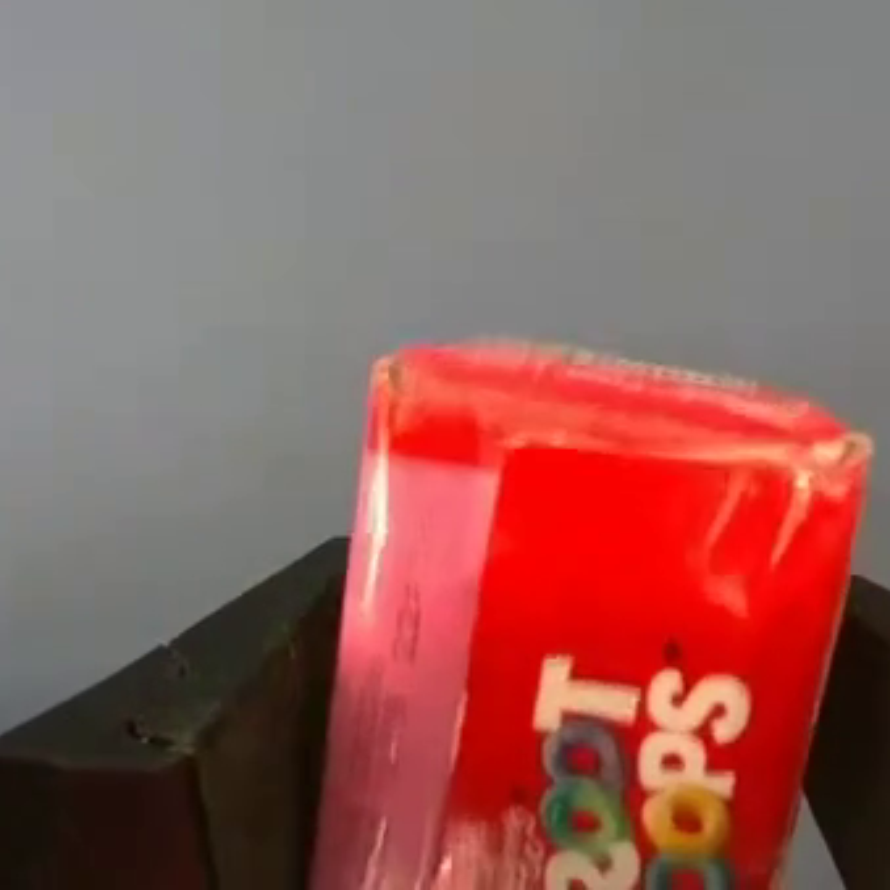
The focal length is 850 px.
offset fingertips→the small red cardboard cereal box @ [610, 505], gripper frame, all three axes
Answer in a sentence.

The displacement from the fingertips to the small red cardboard cereal box in the end-effector frame is 0.0 in right, 1.0 in up and 1.4 in back.

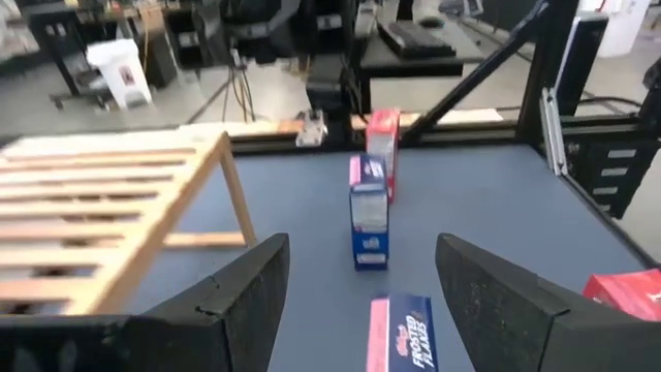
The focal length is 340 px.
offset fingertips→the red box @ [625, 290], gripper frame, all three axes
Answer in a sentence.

The displacement from the fingertips to the red box @ [625, 290] in the end-effector frame is 7.2 in right, 3.3 in down and 3.5 in forward.

